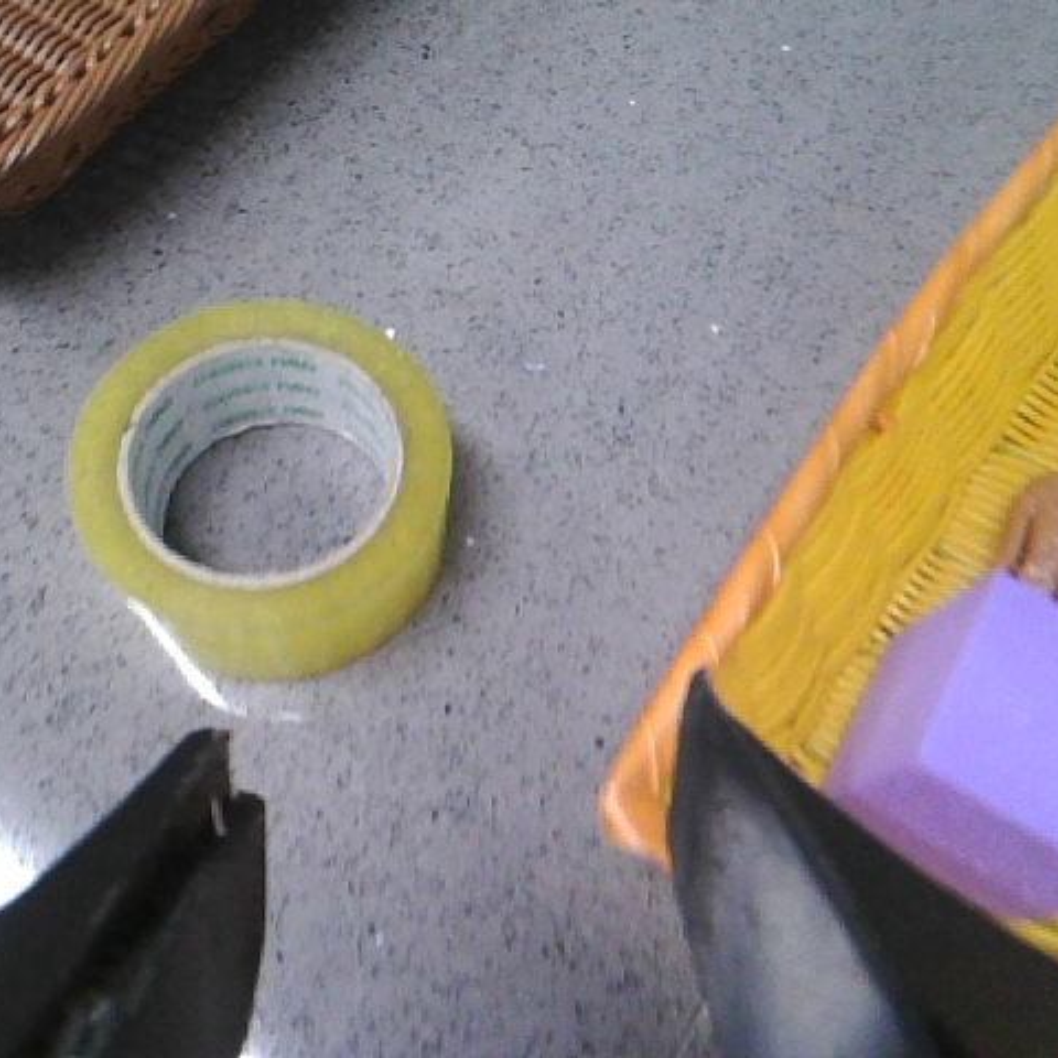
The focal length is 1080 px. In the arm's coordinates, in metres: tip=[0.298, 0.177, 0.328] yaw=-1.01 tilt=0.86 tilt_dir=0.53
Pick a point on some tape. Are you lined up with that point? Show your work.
Tape: at (232, 369)
Where the gripper would land if it went straight down: (447, 985)
Gap right in the image: about -0.063 m
Gap up in the image: about 0.173 m
Image right, in the arm's axes = (cos(yaw), sin(yaw)) = (cos(-1.01), sin(-1.01)) = (0.532, -0.847)
Image up, in the arm's axes = (-sin(yaw), cos(yaw)) = (0.847, 0.532)
Move = gap right * image right + gap up * image up = -0.063 * (0.532, -0.847) + 0.173 * (0.847, 0.532) = (0.113, 0.145) m
New position = tip + move = (0.298, 0.177) + (0.113, 0.145) = (0.411, 0.322) m
Distance to move = sqrt(0.113^2 + 0.145^2) = 0.184 m
Lined up (within 0.02 m)? 0.184 >= 0.02, so no
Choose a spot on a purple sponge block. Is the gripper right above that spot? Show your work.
Purple sponge block: at (997, 748)
Where the gripper would land if it went straight down: (447, 985)
Gap right in the image: about 0.130 m
Gap up in the image: about 0.043 m
Image right, in the arm's axes = (cos(yaw), sin(yaw)) = (cos(-1.01), sin(-1.01)) = (0.532, -0.847)
Image up, in the arm's axes = (-sin(yaw), cos(yaw)) = (0.847, 0.532)
Move = gap right * image right + gap up * image up = 0.130 * (0.532, -0.847) + 0.043 * (0.847, 0.532) = (0.106, -0.087) m
New position = tip + move = (0.298, 0.177) + (0.106, -0.087) = (0.404, 0.090) m
Distance to move = sqrt(0.106^2 + (-0.087)^2) = 0.137 m
Lined up (within 0.02 m)? 0.137 >= 0.02, so no
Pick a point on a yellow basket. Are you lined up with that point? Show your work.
Yellow basket: at (1010, 375)
Where the gripper would land if it went straight down: (447, 985)
Gap right in the image: about 0.192 m
Gap up in the image: about 0.181 m
Image right, in the arm's axes = (cos(yaw), sin(yaw)) = (cos(-1.01), sin(-1.01)) = (0.532, -0.847)
Image up, in the arm's axes = (-sin(yaw), cos(yaw)) = (0.847, 0.532)
Move = gap right * image right + gap up * image up = 0.192 * (0.532, -0.847) + 0.181 * (0.847, 0.532) = (0.255, -0.066) m
New position = tip + move = (0.298, 0.177) + (0.255, -0.066) = (0.553, 0.111) m
Distance to move = sqrt(0.255^2 + (-0.066)^2) = 0.263 m
Lined up (within 0.02 m)? 0.263 >= 0.02, so no
